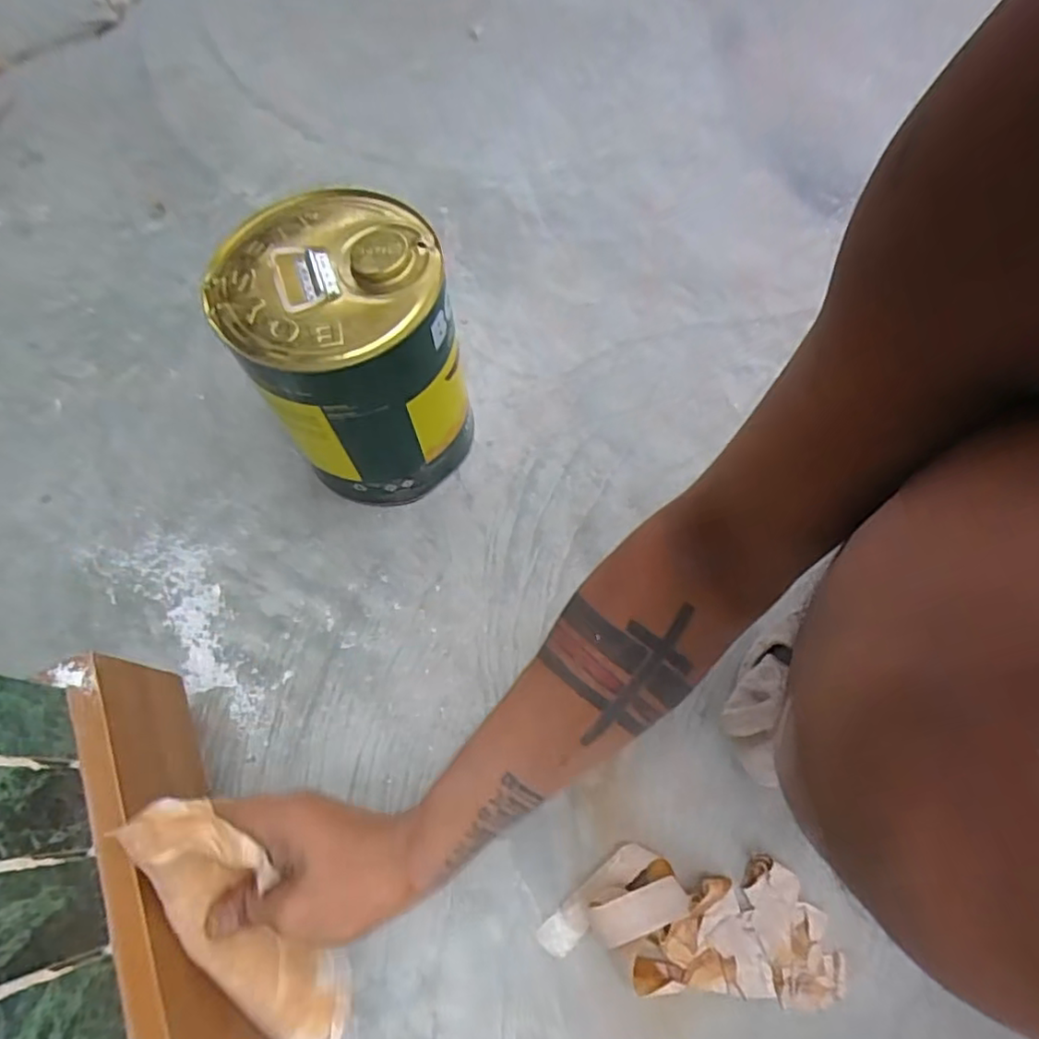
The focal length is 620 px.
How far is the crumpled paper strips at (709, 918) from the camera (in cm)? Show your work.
Edge pixels: (537, 933), (846, 961)
Physical span ≈ 21.6 cm
Apparent span = √((846 − 537)² + (961 − 933)²) = 310 px
Depth = focal length × physical span / apparent span = 620 × 21.6 / 310 = 43.2 cm
